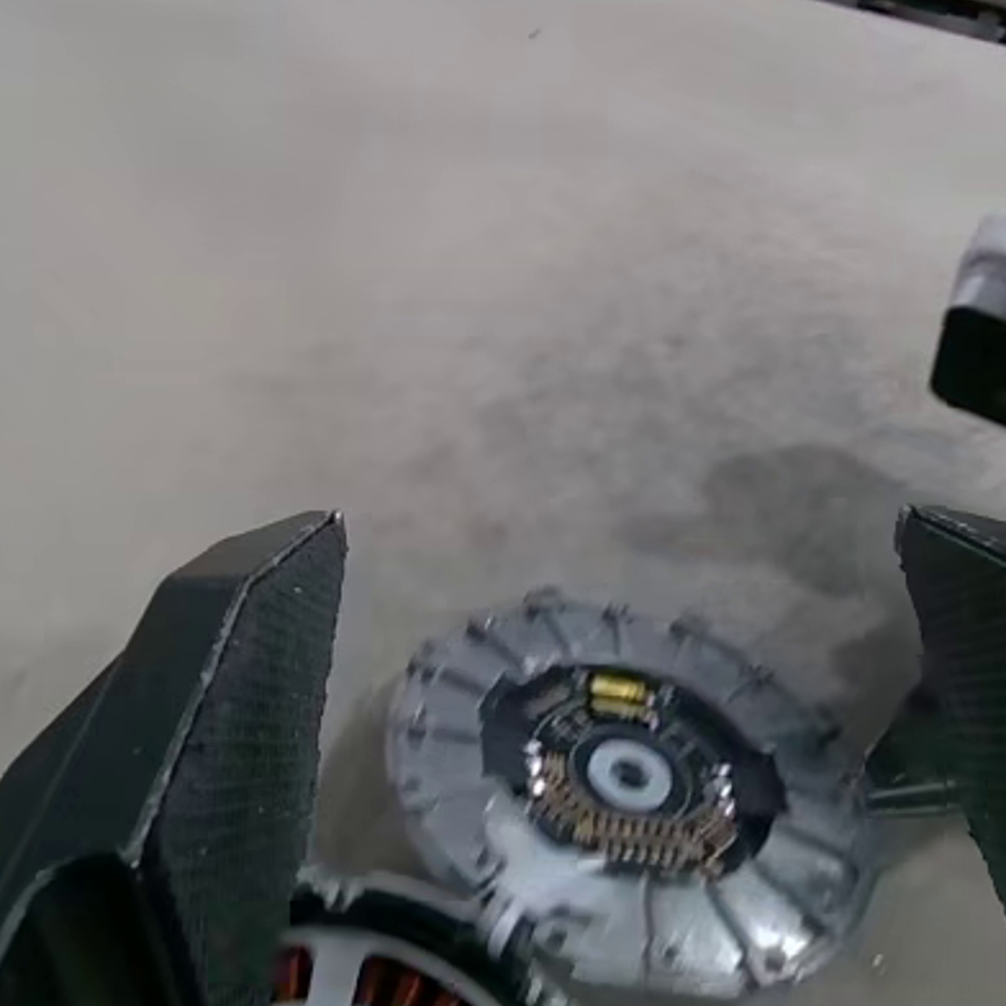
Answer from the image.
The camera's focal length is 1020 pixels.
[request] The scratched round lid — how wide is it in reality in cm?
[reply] 8.3 centimeters
